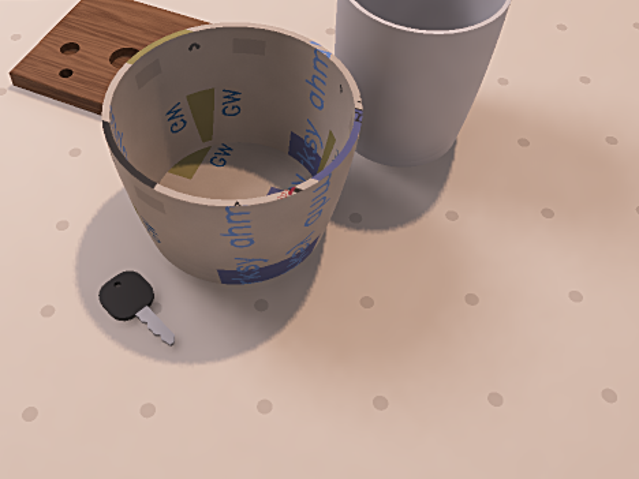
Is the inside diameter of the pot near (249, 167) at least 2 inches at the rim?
yes
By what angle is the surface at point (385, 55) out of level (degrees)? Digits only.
89
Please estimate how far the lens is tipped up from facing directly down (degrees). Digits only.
36
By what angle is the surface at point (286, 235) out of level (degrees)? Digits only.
82
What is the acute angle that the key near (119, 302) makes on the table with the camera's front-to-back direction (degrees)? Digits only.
50
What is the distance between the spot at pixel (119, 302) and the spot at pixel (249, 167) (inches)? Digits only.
5
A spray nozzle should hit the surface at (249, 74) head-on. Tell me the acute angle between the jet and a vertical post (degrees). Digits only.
83
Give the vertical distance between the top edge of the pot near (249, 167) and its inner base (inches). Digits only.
3
